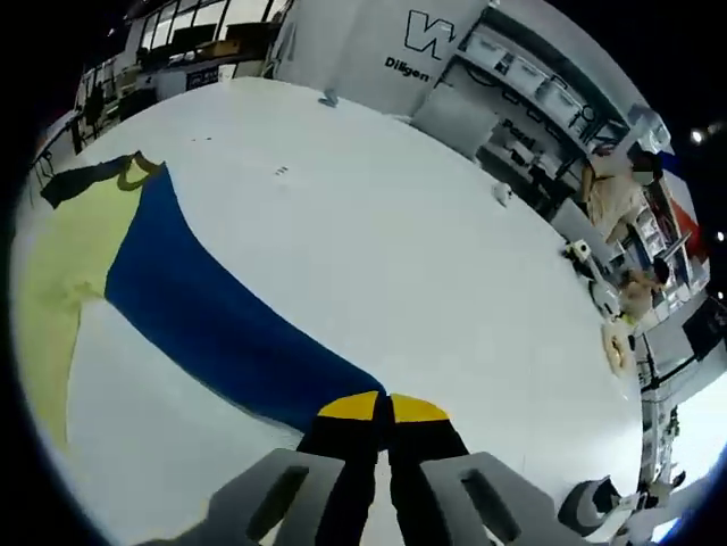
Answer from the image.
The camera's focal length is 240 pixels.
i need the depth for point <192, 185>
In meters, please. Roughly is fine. Approximately 0.31 meters.
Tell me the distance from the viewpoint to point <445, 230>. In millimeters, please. 442 millimeters, roughly.
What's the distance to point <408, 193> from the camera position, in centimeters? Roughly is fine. About 49 centimeters.
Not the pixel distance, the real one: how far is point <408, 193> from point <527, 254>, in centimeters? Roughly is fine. ~34 centimeters
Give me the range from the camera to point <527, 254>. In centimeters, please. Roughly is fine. Its depth is about 53 centimeters.
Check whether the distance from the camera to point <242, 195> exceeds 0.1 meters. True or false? true
